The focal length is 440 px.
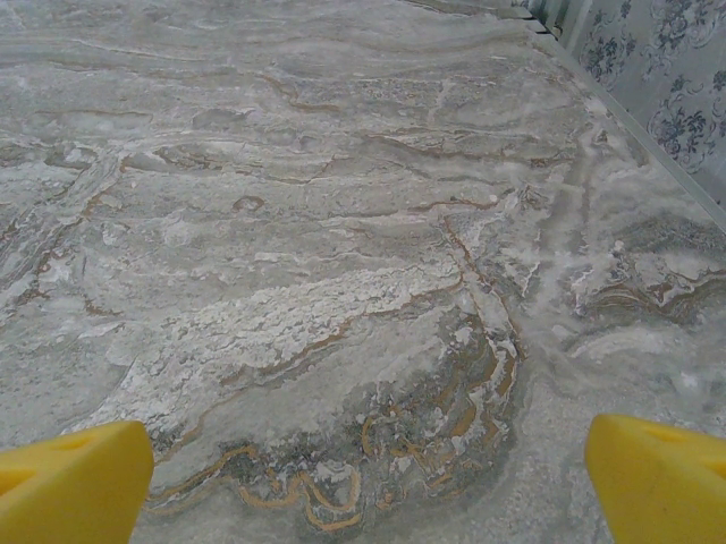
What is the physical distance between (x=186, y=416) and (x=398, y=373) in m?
0.077

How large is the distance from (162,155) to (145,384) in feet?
0.442

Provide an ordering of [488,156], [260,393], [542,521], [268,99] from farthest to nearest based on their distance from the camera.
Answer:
[268,99], [488,156], [260,393], [542,521]

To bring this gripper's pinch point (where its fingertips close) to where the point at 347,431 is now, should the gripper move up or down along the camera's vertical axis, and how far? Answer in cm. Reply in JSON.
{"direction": "down", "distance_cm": 1.9}

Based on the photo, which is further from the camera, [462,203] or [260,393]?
[462,203]

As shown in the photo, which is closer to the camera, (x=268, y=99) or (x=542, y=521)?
(x=542, y=521)

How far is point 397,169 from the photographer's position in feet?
0.788

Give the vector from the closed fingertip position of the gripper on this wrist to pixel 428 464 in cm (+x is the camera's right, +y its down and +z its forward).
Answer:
(2.0, 2.8, 5.3)

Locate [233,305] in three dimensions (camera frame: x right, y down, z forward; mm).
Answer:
(-54, 13, 181)

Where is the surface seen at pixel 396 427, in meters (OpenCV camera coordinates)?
(0.011, 0.054, 0.153)

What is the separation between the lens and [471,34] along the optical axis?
0.348 meters

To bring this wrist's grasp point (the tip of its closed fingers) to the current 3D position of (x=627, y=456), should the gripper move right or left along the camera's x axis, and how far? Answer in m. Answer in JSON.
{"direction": "right", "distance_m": 0.047}

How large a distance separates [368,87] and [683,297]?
0.215m

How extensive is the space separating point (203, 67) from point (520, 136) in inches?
8.40

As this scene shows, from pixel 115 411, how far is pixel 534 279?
0.572 ft

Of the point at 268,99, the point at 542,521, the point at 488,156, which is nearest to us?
the point at 542,521

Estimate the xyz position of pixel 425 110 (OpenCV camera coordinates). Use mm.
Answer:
(38, -102, 277)

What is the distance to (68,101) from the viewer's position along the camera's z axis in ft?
0.875

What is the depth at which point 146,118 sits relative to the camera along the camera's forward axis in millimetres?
260

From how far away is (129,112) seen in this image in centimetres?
26.2

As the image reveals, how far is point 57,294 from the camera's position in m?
0.181

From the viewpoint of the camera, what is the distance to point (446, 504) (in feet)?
0.455

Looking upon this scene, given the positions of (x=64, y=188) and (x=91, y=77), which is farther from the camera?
(x=91, y=77)

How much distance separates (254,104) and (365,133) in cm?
7.3

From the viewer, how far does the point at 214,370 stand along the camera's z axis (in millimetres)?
164

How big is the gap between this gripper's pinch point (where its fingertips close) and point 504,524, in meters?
0.074

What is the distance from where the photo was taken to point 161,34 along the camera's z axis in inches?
12.83
